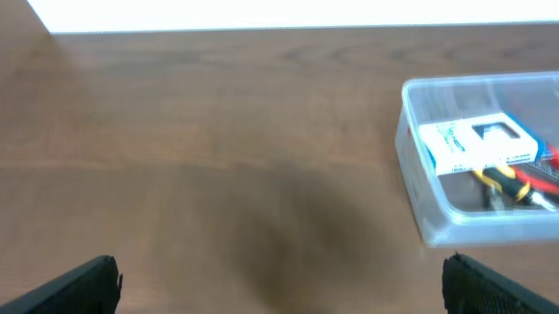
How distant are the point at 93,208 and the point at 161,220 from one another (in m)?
0.095

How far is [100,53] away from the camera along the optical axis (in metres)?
0.628

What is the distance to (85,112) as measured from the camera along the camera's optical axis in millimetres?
525

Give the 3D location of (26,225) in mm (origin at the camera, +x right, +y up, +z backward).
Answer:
(-320, -88, -403)

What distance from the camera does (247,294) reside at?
0.334m

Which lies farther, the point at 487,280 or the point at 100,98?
the point at 100,98

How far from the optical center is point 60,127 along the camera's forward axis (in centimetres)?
50.8

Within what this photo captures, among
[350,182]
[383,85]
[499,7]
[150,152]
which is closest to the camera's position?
[350,182]

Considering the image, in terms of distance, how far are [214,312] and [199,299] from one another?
23 mm

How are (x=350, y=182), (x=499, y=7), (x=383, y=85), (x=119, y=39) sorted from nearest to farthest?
(x=350, y=182) → (x=383, y=85) → (x=499, y=7) → (x=119, y=39)

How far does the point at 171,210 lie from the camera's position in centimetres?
40.2

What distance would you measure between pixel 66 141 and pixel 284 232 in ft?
1.216

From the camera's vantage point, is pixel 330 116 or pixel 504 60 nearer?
pixel 330 116

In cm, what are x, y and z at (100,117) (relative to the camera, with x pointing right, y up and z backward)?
(-28.9, 6.3, -51.4)

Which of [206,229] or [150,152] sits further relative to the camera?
[150,152]

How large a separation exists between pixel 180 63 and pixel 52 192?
0.984 ft

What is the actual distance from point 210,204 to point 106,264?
0.320m

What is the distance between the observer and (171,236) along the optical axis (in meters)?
0.381

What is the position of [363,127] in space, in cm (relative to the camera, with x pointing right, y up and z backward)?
(12.6, 4.4, -46.3)

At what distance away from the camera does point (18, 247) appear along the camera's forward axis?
1.265 ft

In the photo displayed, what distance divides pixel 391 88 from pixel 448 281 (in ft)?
1.529

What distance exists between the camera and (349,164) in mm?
426

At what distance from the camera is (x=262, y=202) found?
0.400 m
